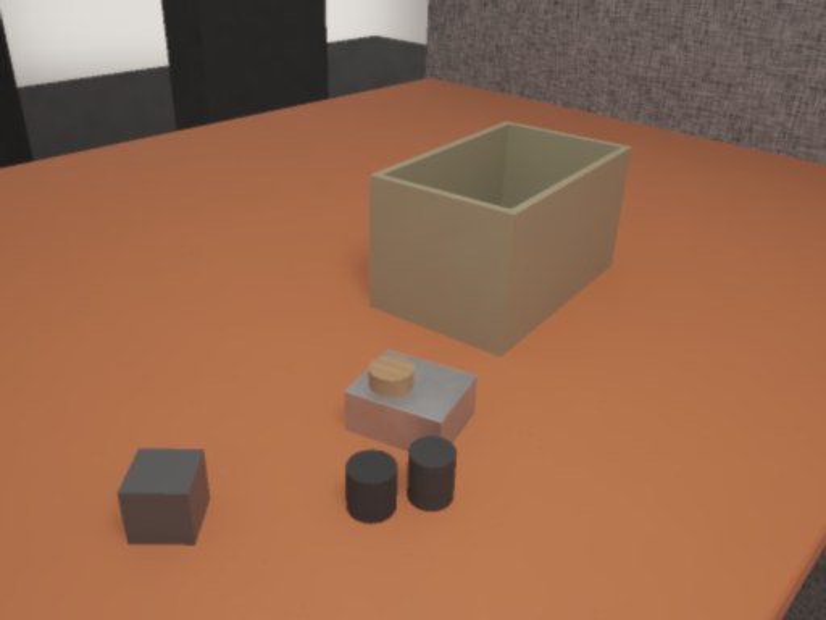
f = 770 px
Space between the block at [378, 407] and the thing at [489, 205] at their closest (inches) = 3
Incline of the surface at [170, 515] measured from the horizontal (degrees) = 90
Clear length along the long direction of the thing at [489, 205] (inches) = 7
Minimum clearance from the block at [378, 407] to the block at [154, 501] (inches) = 3
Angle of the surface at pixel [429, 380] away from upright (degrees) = 90
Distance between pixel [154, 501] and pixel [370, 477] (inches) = 4
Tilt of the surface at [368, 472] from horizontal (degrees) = 0
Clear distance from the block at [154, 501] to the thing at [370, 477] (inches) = 3
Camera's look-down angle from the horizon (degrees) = 29
